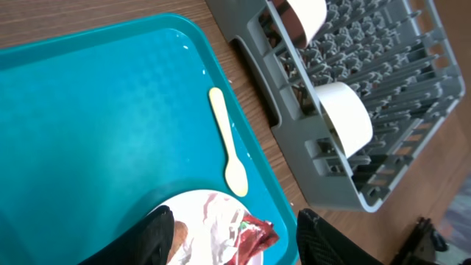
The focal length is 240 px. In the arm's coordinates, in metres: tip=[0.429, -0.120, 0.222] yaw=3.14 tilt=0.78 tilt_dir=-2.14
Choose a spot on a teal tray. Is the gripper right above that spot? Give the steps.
Teal tray: pixel (112, 146)
Spot straight below the gripper: (148, 188)
Gap right in the picture ≈ -0.044 m
Gap up in the picture ≈ 0.049 m
Picture right, in the arm's axes = (cos(yaw), sin(yaw)) = (cos(3.14), sin(3.14)) = (-1.000, 0.002)
Picture up, in the arm's axes = (-sin(yaw), cos(yaw)) = (-0.002, -1.000)
Move = gap right * picture right + gap up * picture up = -0.044 * (-1.000, 0.002) + 0.049 * (-0.002, -1.000) = (0.044, -0.049) m
New position = tip + move = (0.429, -0.120) + (0.044, -0.049) = (0.473, -0.169) m
Length of the move = sqrt(0.044^2 + (-0.049)^2) = 0.066 m
Lined up (within 0.02 m)? 0.066 >= 0.02, so no
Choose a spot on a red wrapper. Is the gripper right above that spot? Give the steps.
Red wrapper: pixel (257, 238)
Spot straight below the gripper: (148, 188)
Gap right in the picture ≈ 0.133 m
Gap up in the picture ≈ -0.063 m
Picture right, in the arm's axes = (cos(yaw), sin(yaw)) = (cos(3.14), sin(3.14)) = (-1.000, 0.002)
Picture up, in the arm's axes = (-sin(yaw), cos(yaw)) = (-0.002, -1.000)
Move = gap right * picture right + gap up * picture up = 0.133 * (-1.000, 0.002) + (-0.063) * (-0.002, -1.000) = (-0.133, 0.063) m
New position = tip + move = (0.429, -0.120) + (-0.133, 0.063) = (0.296, -0.057) m
Length of the move = sqrt((-0.133)^2 + 0.063^2) = 0.147 m
Lined up (within 0.02 m)? 0.147 >= 0.02, so no
